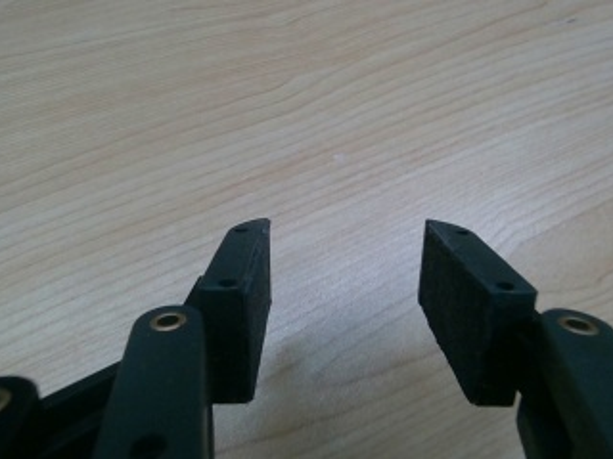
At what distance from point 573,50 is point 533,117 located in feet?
0.20

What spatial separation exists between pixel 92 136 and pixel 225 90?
0.202ft

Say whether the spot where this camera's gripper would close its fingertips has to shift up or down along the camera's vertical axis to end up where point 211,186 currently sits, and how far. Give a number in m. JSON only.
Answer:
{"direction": "up", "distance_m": 0.024}

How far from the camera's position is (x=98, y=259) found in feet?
0.47

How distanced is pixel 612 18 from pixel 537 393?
242 mm

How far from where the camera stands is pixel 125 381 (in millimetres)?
56

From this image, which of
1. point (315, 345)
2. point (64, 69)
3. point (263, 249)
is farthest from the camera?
point (64, 69)

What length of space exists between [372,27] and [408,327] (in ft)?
0.55

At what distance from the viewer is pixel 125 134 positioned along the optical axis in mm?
179

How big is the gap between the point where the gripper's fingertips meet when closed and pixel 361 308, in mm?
25

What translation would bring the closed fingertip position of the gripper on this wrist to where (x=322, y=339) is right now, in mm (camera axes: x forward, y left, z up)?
(11, 5, -25)

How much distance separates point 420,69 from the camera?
0.20 meters

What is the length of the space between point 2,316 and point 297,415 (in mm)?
99

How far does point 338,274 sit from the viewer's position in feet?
0.45

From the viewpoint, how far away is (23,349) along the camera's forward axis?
0.13 meters

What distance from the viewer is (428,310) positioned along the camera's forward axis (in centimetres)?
10.7

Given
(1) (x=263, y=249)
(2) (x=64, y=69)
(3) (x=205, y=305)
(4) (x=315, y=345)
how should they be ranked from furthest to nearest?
(2) (x=64, y=69)
(4) (x=315, y=345)
(1) (x=263, y=249)
(3) (x=205, y=305)

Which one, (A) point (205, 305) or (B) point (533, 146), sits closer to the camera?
(A) point (205, 305)

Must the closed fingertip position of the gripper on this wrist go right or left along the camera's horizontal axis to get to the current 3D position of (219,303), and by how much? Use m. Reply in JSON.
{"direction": "left", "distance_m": 0.025}

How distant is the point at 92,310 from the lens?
0.13m

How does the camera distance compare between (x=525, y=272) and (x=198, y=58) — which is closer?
(x=525, y=272)

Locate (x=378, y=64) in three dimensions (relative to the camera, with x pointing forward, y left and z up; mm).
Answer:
(203, -35, 81)

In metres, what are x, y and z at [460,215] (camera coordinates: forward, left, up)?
(0.149, -0.055, 0.005)

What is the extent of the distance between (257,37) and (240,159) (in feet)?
0.30

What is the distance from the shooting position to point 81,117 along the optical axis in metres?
0.19

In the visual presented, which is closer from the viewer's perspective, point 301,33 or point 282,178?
point 282,178

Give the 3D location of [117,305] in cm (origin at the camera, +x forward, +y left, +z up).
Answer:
(13.3, 6.1, -2.4)
